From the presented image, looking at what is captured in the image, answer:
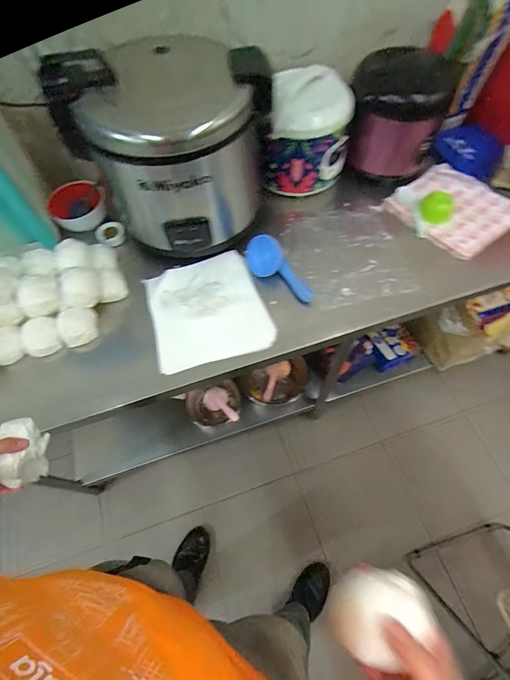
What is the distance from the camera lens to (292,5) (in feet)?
2.78

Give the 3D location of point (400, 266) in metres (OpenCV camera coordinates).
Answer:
(0.359, -0.181, 0.861)

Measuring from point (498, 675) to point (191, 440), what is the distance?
123.2 cm

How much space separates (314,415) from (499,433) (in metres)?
0.78

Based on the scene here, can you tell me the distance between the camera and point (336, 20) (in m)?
0.93

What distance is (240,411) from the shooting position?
131.2cm

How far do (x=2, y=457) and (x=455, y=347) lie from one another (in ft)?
4.52

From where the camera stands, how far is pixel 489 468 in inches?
56.19

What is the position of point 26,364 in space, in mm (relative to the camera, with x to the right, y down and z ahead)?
(-529, 56, 810)

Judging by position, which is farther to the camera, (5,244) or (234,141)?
(5,244)

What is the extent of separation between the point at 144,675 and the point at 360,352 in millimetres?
1159

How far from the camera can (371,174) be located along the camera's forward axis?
949mm

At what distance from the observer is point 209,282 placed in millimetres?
832

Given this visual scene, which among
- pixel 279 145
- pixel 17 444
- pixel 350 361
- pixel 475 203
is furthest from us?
pixel 350 361

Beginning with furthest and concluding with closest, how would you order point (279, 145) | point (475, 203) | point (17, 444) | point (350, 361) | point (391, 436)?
point (391, 436) > point (350, 361) > point (475, 203) > point (279, 145) > point (17, 444)

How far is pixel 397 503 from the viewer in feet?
4.55

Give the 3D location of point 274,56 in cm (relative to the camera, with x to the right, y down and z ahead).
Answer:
(5.1, -73.9, 90.9)

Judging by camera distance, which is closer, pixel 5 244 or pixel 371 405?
pixel 5 244

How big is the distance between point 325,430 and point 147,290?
38.12 inches

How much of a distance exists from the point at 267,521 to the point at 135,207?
122.1 centimetres

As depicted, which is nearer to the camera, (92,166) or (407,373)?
(92,166)

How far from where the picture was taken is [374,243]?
901 millimetres

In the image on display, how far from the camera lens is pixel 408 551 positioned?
4.247ft
